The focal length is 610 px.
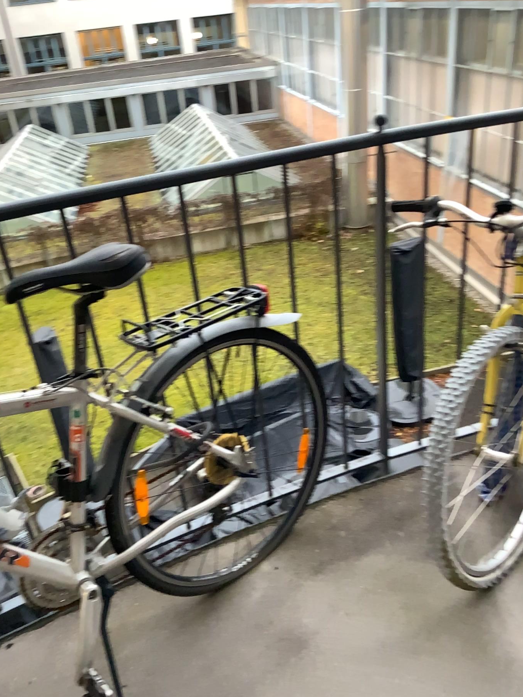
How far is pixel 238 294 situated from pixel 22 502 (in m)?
0.63

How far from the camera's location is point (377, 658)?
1.40m

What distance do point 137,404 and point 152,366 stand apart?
0.09 metres

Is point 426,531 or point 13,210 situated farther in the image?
point 426,531

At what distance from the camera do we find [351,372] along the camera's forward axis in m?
1.76

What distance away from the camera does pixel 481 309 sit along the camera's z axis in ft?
5.55

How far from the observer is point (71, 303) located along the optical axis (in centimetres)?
119

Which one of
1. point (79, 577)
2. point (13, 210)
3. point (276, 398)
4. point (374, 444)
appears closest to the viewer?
point (13, 210)

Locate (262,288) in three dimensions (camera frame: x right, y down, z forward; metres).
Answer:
(0.00, -0.15, 1.53)

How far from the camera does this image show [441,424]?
1347mm

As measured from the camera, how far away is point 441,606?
149 cm

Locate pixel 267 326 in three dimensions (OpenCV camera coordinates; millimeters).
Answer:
(15, -54, 1490)

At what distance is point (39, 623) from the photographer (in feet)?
5.08

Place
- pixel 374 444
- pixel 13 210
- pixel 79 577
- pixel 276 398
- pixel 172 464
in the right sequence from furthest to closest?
pixel 374 444, pixel 276 398, pixel 172 464, pixel 79 577, pixel 13 210

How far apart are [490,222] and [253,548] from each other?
40.8 inches

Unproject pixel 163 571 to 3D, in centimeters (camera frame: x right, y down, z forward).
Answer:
(-24, 55, 153)

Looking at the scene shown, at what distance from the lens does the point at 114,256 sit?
115 centimetres

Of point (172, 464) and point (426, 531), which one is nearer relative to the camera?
point (172, 464)

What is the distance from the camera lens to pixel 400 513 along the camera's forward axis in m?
1.76

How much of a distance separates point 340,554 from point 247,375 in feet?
1.83

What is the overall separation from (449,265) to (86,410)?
3.51 ft

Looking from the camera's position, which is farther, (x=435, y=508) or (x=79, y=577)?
(x=435, y=508)

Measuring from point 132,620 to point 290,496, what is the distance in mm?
537
